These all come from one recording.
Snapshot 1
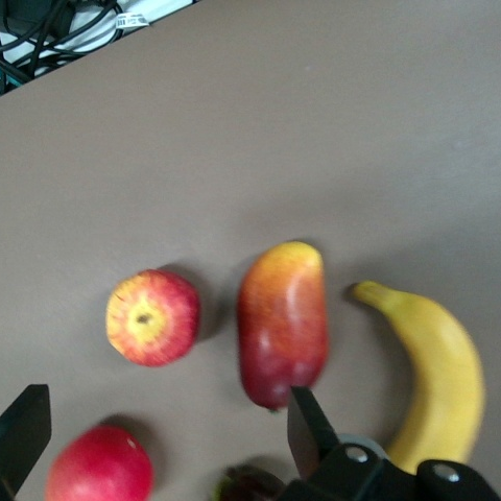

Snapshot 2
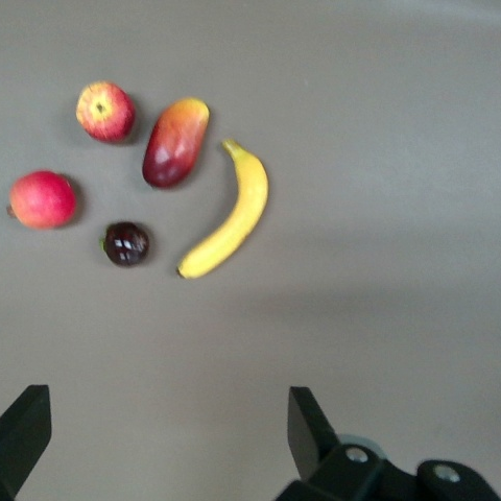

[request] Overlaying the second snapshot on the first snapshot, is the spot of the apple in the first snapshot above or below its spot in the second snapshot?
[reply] below
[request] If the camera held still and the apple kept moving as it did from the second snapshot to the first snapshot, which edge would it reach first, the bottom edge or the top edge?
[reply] the bottom edge
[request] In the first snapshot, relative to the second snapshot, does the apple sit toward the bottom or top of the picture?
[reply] bottom
